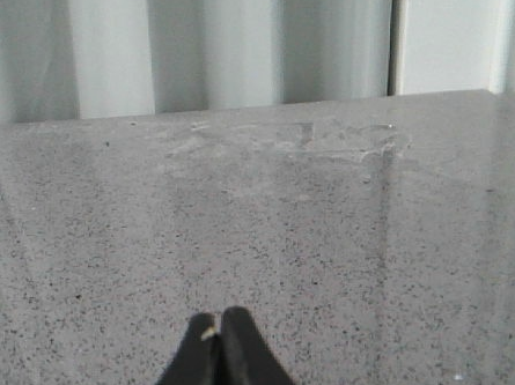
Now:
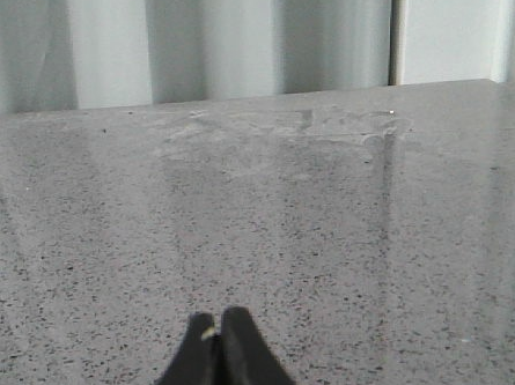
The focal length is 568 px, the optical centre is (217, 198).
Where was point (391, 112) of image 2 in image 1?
[390, 126]
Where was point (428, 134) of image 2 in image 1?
[426, 151]
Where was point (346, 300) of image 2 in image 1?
[345, 333]
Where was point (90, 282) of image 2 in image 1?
[98, 312]
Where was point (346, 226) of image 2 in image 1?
[345, 252]
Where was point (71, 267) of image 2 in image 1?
[79, 295]
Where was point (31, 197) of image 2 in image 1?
[38, 217]
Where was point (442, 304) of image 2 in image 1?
[436, 339]
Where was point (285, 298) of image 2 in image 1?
[286, 331]
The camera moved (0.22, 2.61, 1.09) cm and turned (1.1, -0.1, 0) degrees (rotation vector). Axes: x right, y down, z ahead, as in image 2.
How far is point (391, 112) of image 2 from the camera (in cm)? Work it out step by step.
In image 1: (390, 126)
Lens distortion: small
Corrected for the turn = (390, 126) rotated by (-1.1, 0.1, 0) degrees = (391, 137)
Parallax in y = 137 − 112 = 25 px
Pixels from centre = 137 − 198 = -61 px
Depth = (focal length × move down − pixels from centre × move ahead) ÷ parallax = (568 × 2.61 − (-61) × 1.09) ÷ 25 = (1482.48 − (-66.49)) ÷ 25 = 1548.97 ÷ 25 = 62.0 cm
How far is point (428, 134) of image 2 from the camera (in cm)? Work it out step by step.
In image 1: (426, 151)
Lens distortion: small
Corrected for the turn = (426, 151) rotated by (-1.1, 0.1, 0) degrees = (427, 162)
Parallax in y = 162 − 134 = 28 px
Pixels from centre = 162 − 198 = -36 px
Depth = (focal length × move down − pixels from centre × move ahead) ÷ parallax = (568 × 2.61 − (-36) × 1.09) ÷ 28 = (1482.48 − (-39.24)) ÷ 28 = 1521.72 ÷ 28 = 54.3 cm
